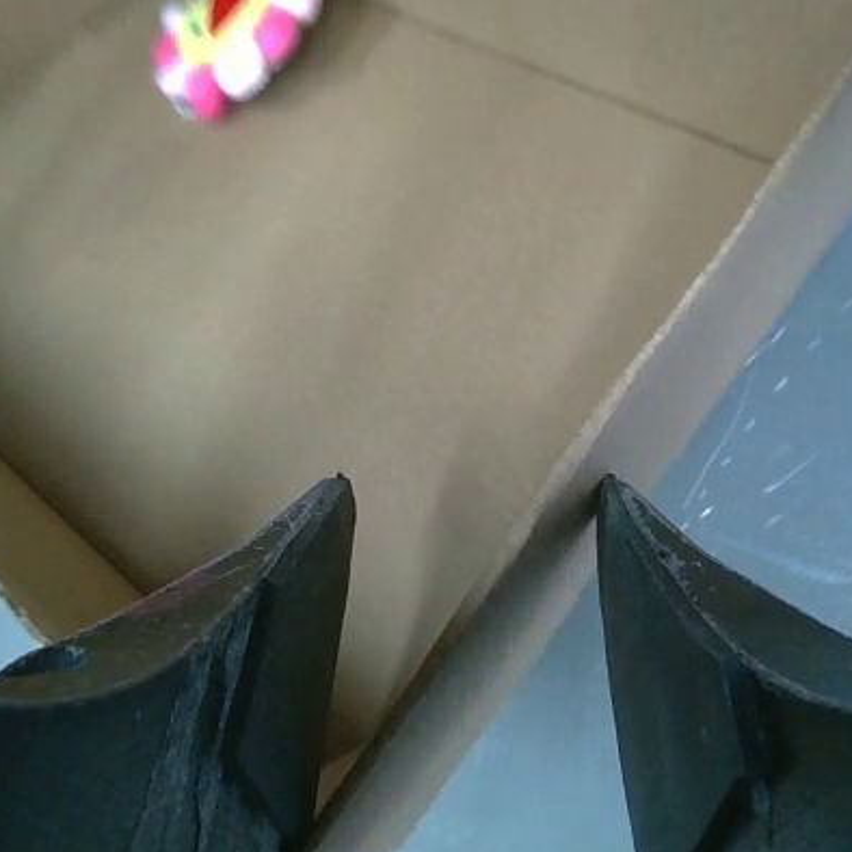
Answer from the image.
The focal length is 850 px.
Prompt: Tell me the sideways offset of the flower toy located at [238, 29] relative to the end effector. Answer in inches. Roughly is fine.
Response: left 3 inches

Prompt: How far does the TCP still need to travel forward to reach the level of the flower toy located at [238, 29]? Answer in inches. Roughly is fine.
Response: 7 inches

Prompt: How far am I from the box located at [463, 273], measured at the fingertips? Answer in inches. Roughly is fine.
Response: 4 inches

